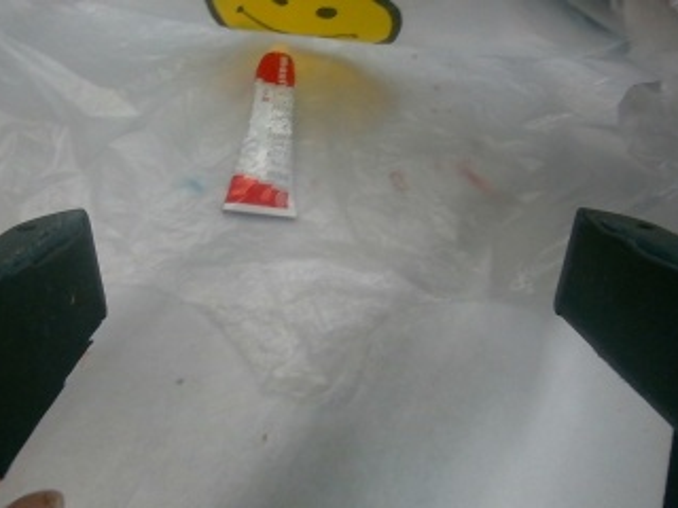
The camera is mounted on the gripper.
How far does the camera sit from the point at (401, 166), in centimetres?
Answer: about 25.5 centimetres
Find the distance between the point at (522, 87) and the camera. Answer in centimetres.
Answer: about 33.2 centimetres
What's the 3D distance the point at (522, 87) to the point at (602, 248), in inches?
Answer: about 11.5 inches
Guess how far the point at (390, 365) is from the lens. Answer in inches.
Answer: about 7.1 inches
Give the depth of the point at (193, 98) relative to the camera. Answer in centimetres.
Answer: about 25.8 centimetres
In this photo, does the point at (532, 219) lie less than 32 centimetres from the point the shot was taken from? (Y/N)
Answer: Y
